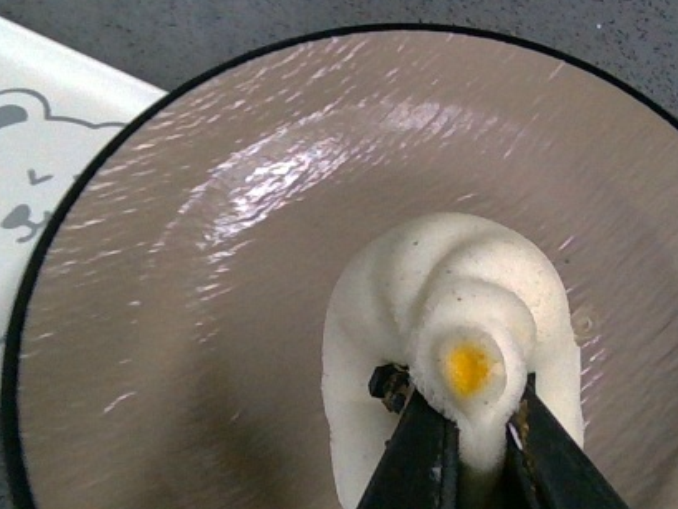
[request] As seen in the photo, which lies farther from the camera: pixel (352,450) or pixel (393,146)?
[reply] pixel (393,146)
[request] Estimate depth: pixel (451,415). Roughly is fine.
[reply] 81 millimeters
[request] Compute the depth of pixel (564,231) in camera coordinates. Roughly is fine.
[reply] 208 millimeters
